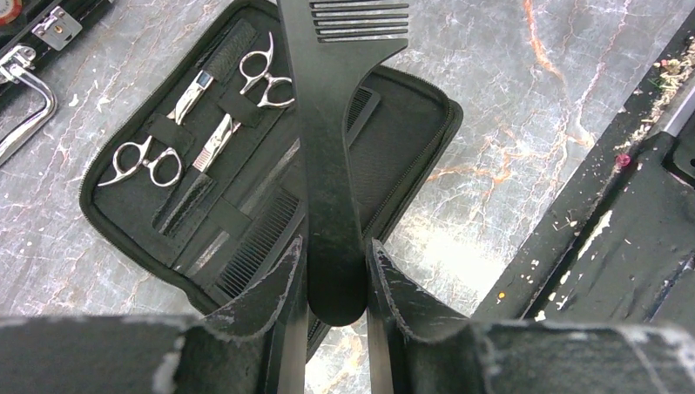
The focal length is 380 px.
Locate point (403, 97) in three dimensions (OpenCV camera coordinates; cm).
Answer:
(4.1, -7.4, 28.1)

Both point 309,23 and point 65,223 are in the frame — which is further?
point 65,223

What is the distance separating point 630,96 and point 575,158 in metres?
0.07

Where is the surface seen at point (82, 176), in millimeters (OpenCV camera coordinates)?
(-209, -16, 294)

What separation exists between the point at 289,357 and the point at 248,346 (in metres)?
0.04

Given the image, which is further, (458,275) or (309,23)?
(458,275)

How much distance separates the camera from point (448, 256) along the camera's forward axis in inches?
10.71

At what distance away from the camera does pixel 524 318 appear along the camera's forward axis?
26.2 cm

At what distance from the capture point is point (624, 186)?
0.915 feet

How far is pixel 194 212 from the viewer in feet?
0.91

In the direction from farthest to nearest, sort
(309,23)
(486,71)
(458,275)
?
(486,71) → (458,275) → (309,23)

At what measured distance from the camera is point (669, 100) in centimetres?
30.6

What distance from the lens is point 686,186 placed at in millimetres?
276

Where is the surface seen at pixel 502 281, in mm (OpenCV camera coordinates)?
(110, 61, 268)

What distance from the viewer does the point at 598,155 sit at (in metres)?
0.29

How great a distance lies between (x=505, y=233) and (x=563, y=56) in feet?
0.50

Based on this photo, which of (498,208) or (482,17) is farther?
(482,17)

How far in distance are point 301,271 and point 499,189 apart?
21.6 centimetres

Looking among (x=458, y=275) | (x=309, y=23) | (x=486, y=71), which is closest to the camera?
(x=309, y=23)

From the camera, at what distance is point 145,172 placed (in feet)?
0.92

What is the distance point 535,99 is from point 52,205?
385mm

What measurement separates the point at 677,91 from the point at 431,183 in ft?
0.72

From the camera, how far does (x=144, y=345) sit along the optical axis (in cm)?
3.2
